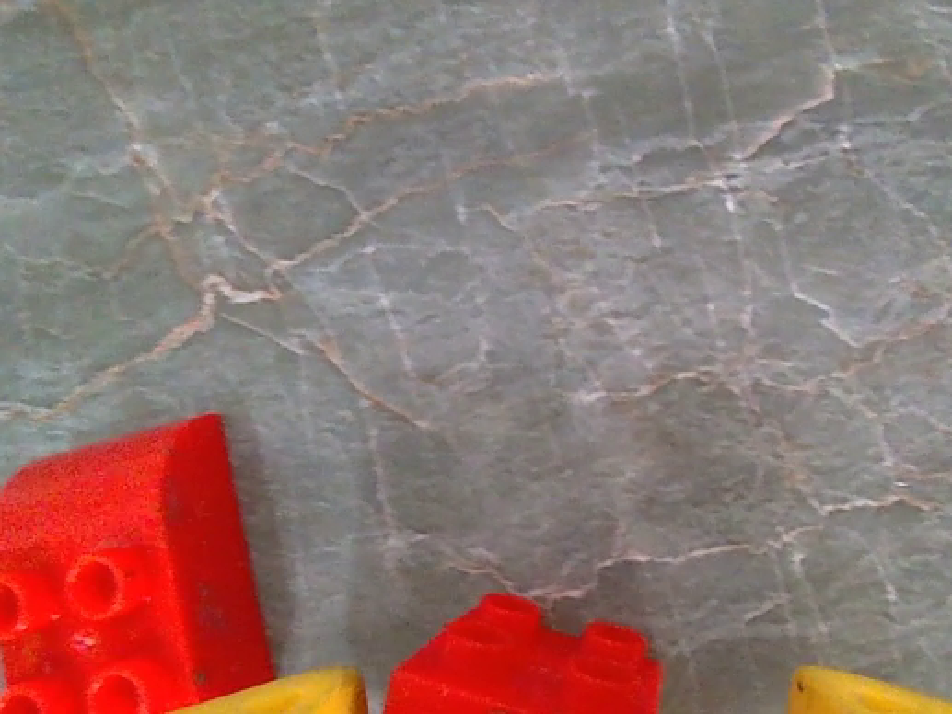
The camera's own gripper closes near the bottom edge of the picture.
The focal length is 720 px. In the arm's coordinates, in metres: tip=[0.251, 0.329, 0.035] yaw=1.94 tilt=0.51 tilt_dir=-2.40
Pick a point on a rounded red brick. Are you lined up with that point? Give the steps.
Rounded red brick: pixel (116, 565)
Where the gripper would land: (577, 702)
Error right in the image ≈ -0.064 m
Error up in the image ≈ 0.016 m
Image right, in the arm's axes = (cos(yaw), sin(yaw)) = (cos(1.94), sin(1.94)) = (-0.361, 0.933)
Image up, in the arm's axes = (-sin(yaw), cos(yaw)) = (-0.933, -0.361)
Move = error right × image right + error up × image up = -0.064 × (-0.361, 0.933) + 0.016 × (-0.933, -0.361) = (0.008, -0.065) m
Target = tip + move = (0.251, 0.329) + (0.008, -0.065) = (0.259, 0.264) m
Length of the move = √(0.008² + (-0.065)²) = 0.065 m
Lined up (within 0.02 m)? 0.065 ≥ 0.02, so no
